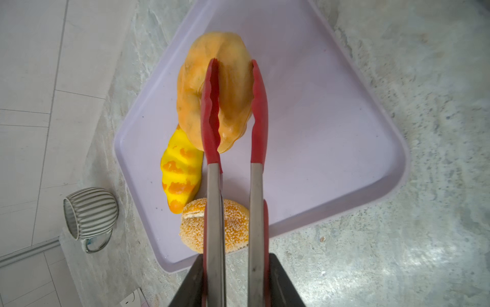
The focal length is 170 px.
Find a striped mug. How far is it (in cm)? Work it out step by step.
Position in the image: (90, 210)
Endpoints: (67, 226), (117, 213)
Size in the image = √((117 − 67)² + (226 − 213)²) = 52 px
Real size ≈ 11.1 cm
Distance = focal length × real size / size in the image = 170 × 11.1 / 52 = 36.3 cm
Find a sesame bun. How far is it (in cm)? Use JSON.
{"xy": [237, 216], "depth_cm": 19.0}
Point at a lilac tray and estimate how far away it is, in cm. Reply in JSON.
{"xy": [337, 159], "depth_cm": 15.9}
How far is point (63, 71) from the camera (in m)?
0.318
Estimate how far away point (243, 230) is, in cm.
18.6
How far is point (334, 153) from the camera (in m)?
0.159
